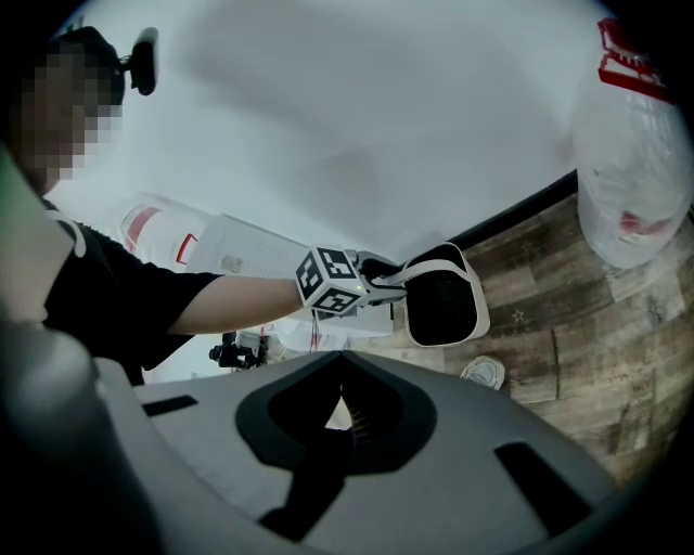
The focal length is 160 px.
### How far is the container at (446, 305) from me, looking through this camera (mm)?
437 mm

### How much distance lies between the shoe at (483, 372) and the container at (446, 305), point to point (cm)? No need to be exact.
24 cm

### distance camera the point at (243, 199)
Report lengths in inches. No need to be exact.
17 in

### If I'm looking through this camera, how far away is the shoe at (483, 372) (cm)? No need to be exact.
36 cm

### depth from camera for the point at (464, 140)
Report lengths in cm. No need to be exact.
24 cm

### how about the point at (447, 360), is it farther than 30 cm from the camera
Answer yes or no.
yes

